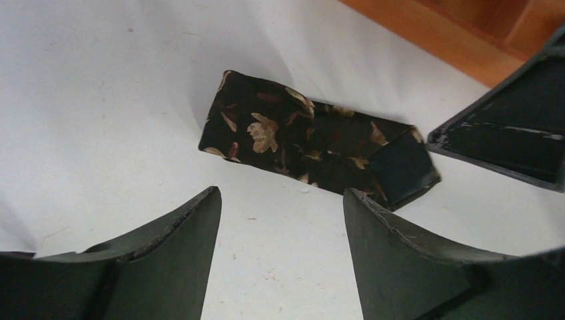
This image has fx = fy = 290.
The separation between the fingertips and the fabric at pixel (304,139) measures 0.071 meters.
